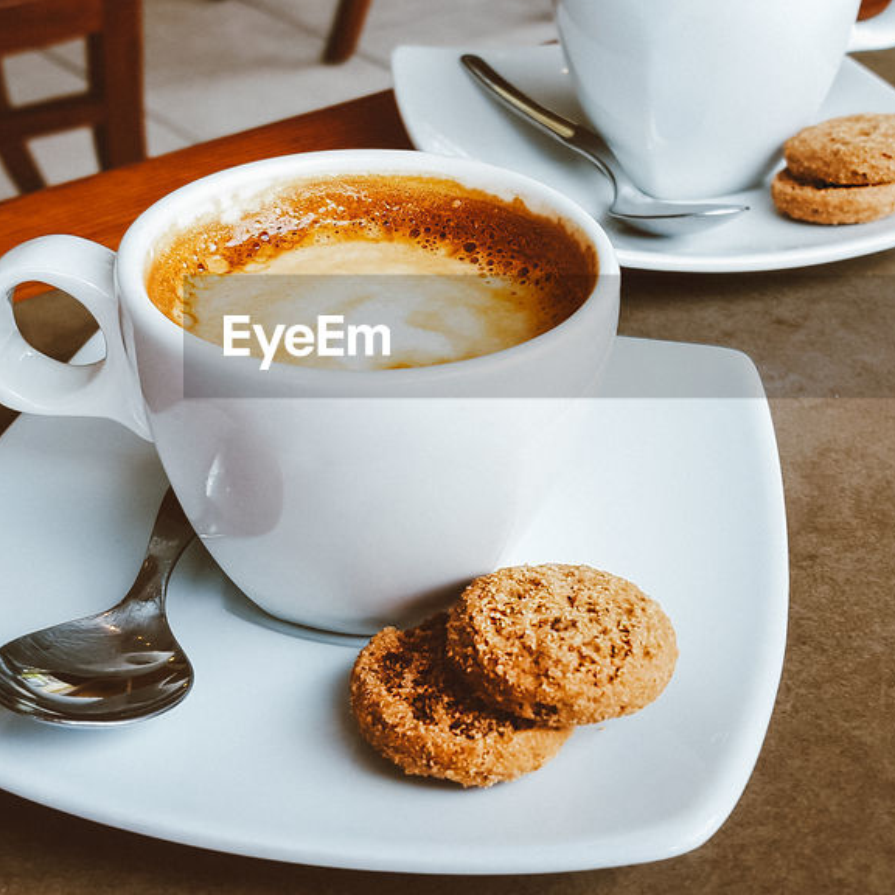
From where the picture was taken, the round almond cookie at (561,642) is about 30.0 cm away.
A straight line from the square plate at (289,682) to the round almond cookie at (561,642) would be 5.3 cm long.
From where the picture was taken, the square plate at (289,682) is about 32.1 cm away.
